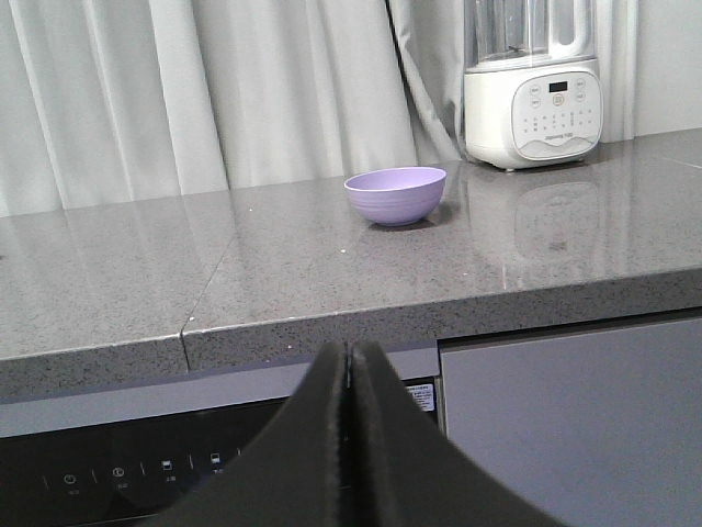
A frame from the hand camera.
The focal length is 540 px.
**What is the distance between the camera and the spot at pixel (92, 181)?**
108.9 centimeters

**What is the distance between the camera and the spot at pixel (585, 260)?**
53.6 centimeters

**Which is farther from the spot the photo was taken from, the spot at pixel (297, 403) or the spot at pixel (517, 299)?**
the spot at pixel (517, 299)

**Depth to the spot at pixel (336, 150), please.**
109.9 centimeters

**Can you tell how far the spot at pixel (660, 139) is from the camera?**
104.7 centimeters

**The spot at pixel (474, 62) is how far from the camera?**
104.0 centimeters

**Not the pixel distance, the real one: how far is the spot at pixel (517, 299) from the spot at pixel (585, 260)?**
9.6 centimeters

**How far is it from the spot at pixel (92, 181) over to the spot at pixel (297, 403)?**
112.8 centimeters

